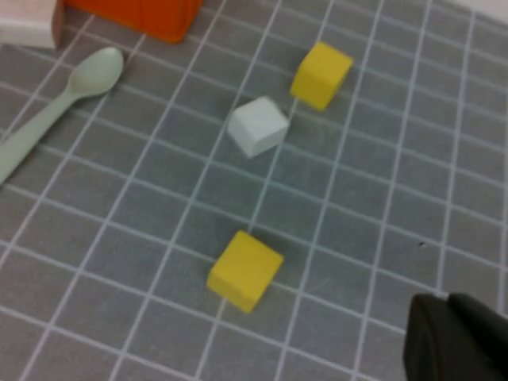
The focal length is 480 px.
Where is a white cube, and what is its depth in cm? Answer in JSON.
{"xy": [258, 126], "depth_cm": 37.6}
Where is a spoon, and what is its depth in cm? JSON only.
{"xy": [94, 77], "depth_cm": 40.2}
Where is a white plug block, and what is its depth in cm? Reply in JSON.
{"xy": [32, 23], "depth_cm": 39.0}
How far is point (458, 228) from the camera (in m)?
0.401
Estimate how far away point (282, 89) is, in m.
0.439
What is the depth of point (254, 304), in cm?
31.2
